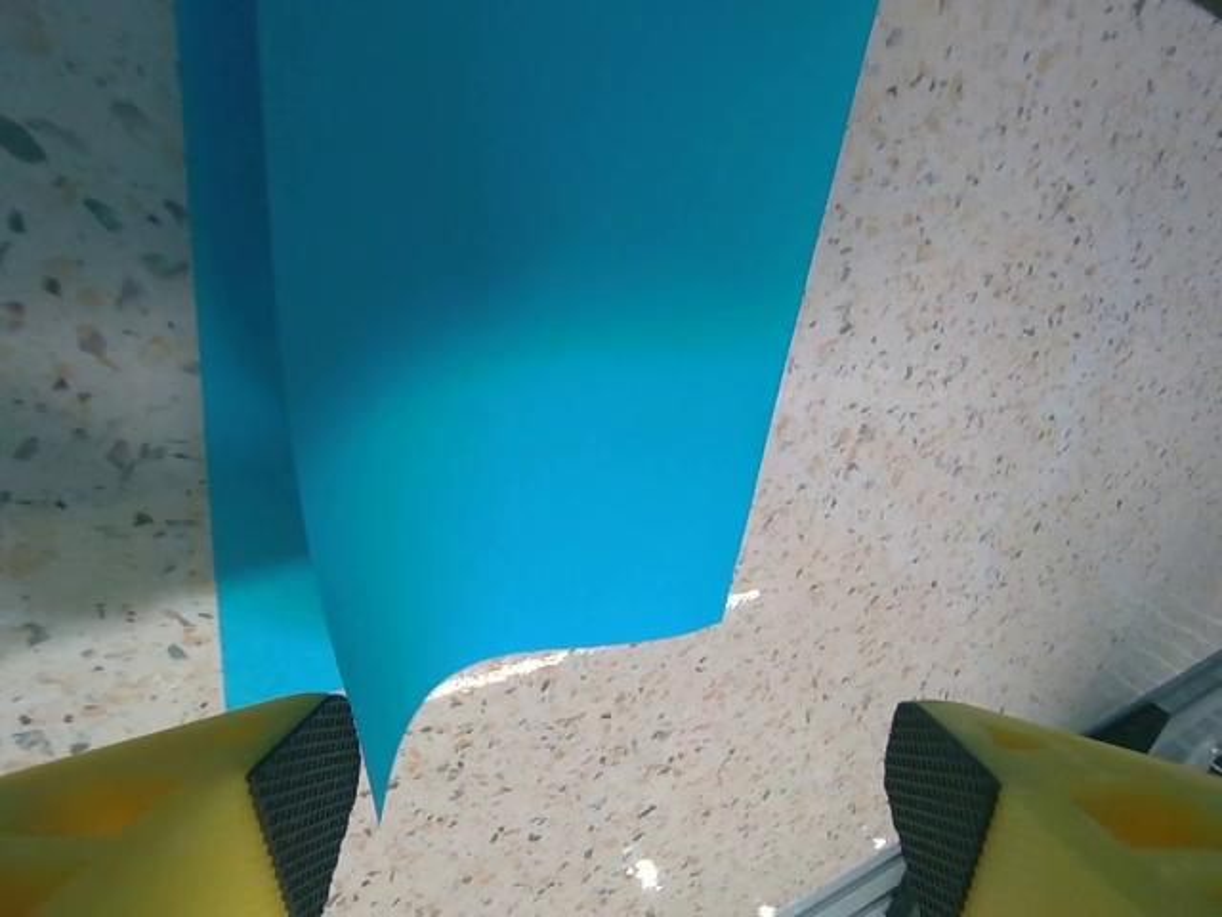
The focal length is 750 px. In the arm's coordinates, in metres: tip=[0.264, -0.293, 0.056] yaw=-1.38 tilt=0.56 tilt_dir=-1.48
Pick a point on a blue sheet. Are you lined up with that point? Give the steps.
Blue sheet: pixel (503, 297)
Where the gripper would land: (485, 549)
Offset right in the image: about 0.006 m
Offset up in the image: about 0.043 m
Image right, in the arm's axes = (cos(yaw), sin(yaw)) = (cos(-1.38), sin(-1.38)) = (0.190, -0.982)
Image up, in the arm's axes = (-sin(yaw), cos(yaw)) = (0.982, 0.190)
Move = offset right * image right + offset up * image up = 0.006 * (0.190, -0.982) + 0.043 * (0.982, 0.190) = (0.043, 0.002) m
Target = tip + move = (0.264, -0.293) + (0.043, 0.002) = (0.307, -0.291) m
Length of the move = sqrt(0.043^2 + 0.002^2) = 0.043 m
Lined up (within 0.02 m)? 0.043 >= 0.02, so no
